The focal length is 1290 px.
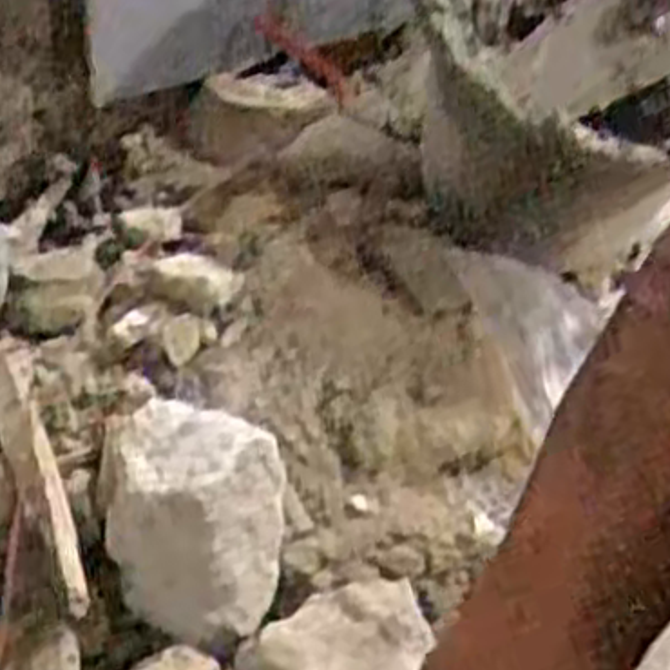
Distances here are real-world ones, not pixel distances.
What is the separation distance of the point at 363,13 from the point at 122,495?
0.429m

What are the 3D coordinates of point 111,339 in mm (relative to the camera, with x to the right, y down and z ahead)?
(-137, 3, 784)

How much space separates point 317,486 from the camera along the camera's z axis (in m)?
0.735

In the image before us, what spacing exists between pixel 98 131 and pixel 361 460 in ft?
1.051

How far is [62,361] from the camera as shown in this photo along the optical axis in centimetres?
78.7

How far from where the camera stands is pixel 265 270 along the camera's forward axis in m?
0.798

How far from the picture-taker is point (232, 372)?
75.5 cm

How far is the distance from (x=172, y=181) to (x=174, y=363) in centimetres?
16.6

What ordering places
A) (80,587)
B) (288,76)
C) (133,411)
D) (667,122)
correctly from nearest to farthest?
(80,587), (133,411), (667,122), (288,76)

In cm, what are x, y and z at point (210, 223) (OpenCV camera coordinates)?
(-8.0, -7.2, 82.8)

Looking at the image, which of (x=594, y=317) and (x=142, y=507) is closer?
(x=142, y=507)

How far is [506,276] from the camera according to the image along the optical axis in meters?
0.811

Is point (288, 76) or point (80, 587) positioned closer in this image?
point (80, 587)

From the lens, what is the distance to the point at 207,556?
0.651 meters

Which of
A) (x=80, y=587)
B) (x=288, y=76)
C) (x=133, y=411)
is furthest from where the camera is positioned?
(x=288, y=76)

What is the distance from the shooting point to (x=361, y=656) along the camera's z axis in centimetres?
64.4

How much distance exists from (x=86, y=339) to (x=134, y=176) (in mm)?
150

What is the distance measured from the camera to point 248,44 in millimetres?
900

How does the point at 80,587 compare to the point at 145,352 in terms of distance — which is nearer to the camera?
the point at 80,587

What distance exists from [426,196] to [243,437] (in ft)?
0.805

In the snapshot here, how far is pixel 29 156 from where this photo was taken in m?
0.885

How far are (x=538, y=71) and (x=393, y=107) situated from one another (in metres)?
0.144

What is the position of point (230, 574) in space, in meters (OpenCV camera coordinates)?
(-0.053, 0.122, 0.666)
